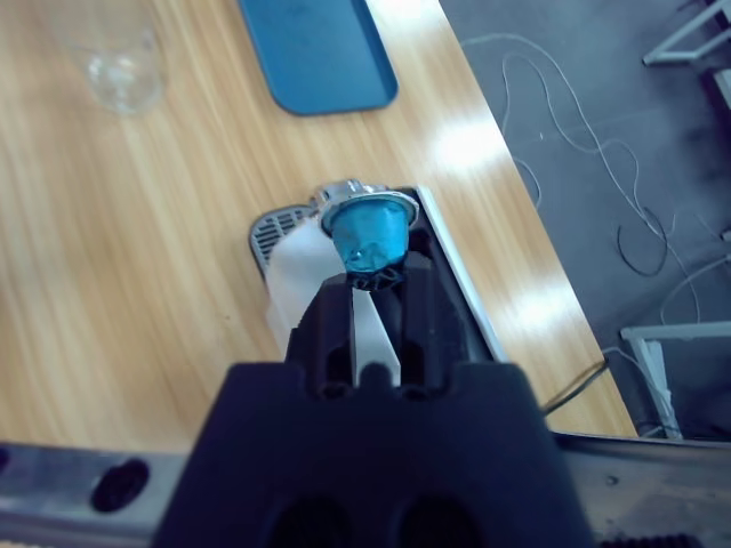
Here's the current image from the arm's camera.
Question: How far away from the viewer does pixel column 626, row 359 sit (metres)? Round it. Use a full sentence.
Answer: From the lens, pixel column 626, row 359 is about 1.60 m away.

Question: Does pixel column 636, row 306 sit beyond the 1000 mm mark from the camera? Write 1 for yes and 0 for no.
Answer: 1

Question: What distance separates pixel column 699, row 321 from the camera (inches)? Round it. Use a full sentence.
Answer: The estimated depth of pixel column 699, row 321 from the camera is 73 in.

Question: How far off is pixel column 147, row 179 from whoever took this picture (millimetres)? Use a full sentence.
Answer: From the lens, pixel column 147, row 179 is about 330 mm away.

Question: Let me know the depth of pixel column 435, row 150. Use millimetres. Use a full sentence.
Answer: The range from the camera to pixel column 435, row 150 is 462 mm.

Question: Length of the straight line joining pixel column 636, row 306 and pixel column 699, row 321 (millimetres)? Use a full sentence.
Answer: Measured in 3D, the distance from pixel column 636, row 306 to pixel column 699, row 321 is 534 mm.

